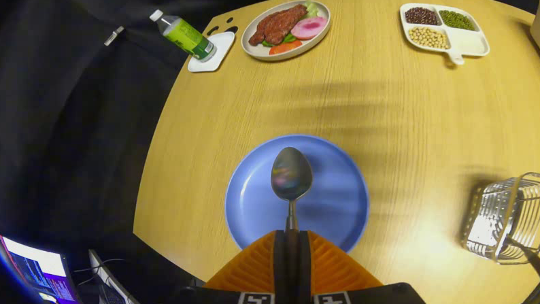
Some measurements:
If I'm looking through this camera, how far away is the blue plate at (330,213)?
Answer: Approximately 10.6 inches
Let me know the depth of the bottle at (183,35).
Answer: Approximately 16.8 inches
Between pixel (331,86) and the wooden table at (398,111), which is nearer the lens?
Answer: The wooden table at (398,111)
